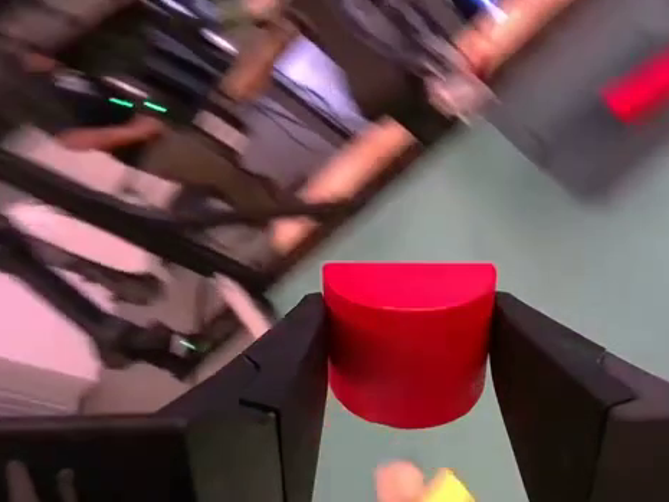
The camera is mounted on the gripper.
side shift to align with the small red block at (409, 344) (cm):
0.4 to the left
